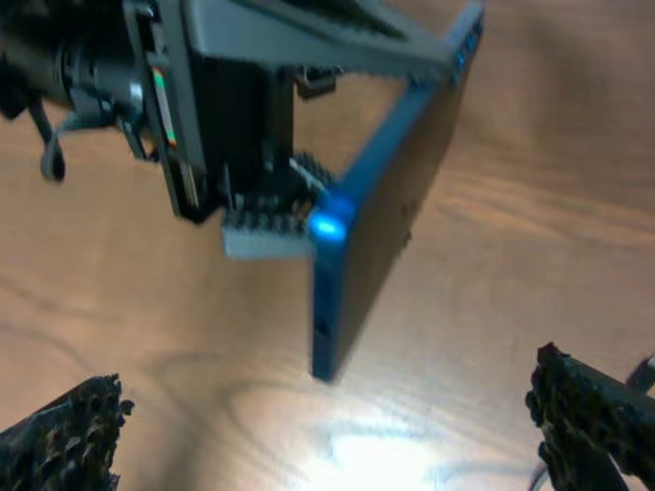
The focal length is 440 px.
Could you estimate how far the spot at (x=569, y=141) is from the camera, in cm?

The spot at (x=569, y=141) sits about 38.0 centimeters away.

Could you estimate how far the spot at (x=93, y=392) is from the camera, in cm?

The spot at (x=93, y=392) sits about 8.3 centimeters away.

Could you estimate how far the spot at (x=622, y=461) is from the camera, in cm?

The spot at (x=622, y=461) sits about 6.7 centimeters away.

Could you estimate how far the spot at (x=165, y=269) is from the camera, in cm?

The spot at (x=165, y=269) sits about 50.2 centimeters away.

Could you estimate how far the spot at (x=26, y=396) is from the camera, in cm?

The spot at (x=26, y=396) sits about 54.1 centimeters away.

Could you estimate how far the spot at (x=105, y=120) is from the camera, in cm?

The spot at (x=105, y=120) sits about 18.8 centimeters away.

